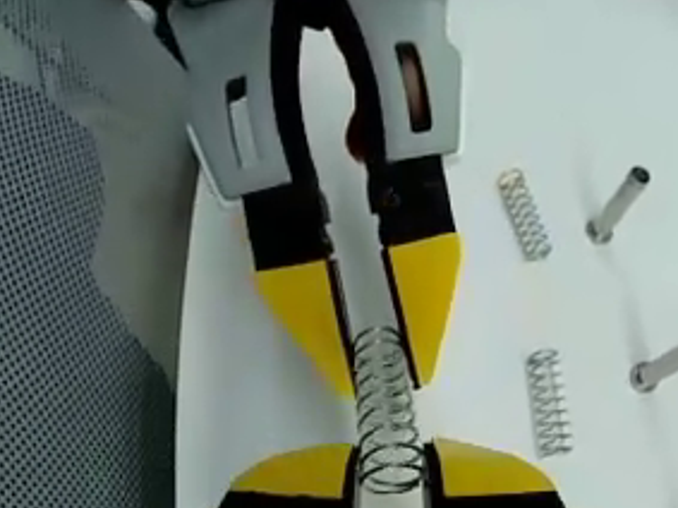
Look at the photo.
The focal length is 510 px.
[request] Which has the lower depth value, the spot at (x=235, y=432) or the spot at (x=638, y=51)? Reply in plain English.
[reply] Measured from the camera, the closer of the spot at (x=235, y=432) and the spot at (x=638, y=51) is the spot at (x=235, y=432).
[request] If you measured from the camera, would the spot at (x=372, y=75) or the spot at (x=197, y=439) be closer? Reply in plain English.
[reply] In the comparison between the spot at (x=372, y=75) and the spot at (x=197, y=439), the closer to the camera is the spot at (x=372, y=75).
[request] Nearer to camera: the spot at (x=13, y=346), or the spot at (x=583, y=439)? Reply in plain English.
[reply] Looking at the spot at (x=13, y=346) and the spot at (x=583, y=439), what sits nearer the lens is the spot at (x=13, y=346).
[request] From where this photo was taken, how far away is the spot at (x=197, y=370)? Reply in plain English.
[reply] From the lens, the spot at (x=197, y=370) is about 24.0 cm away.
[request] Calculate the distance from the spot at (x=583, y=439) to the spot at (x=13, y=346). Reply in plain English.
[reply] A straight line from the spot at (x=583, y=439) to the spot at (x=13, y=346) would be 26.4 cm long.
